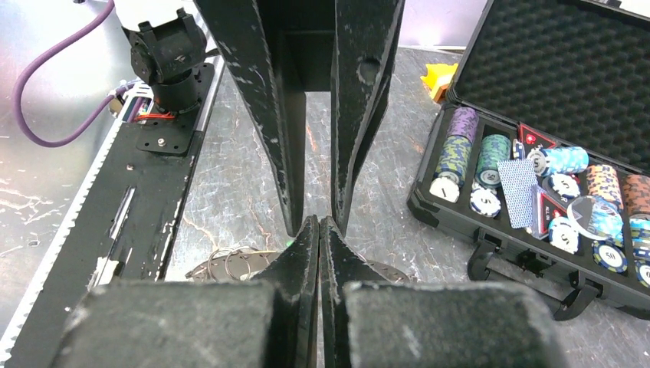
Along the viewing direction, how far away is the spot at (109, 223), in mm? About 399 mm.
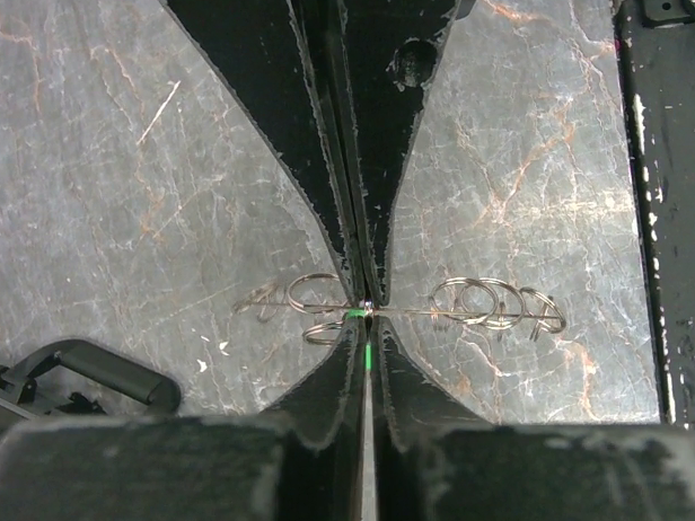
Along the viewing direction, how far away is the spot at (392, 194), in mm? About 110 mm.
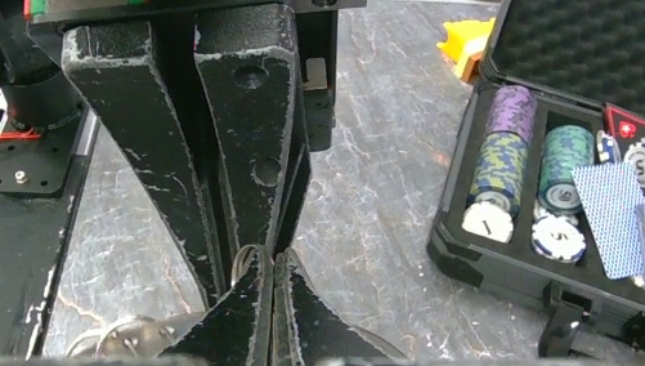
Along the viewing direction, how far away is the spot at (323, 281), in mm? About 447 mm.
